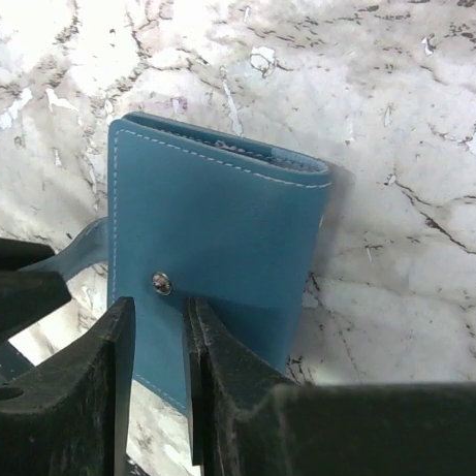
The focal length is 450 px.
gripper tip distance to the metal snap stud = 0.4 inches.
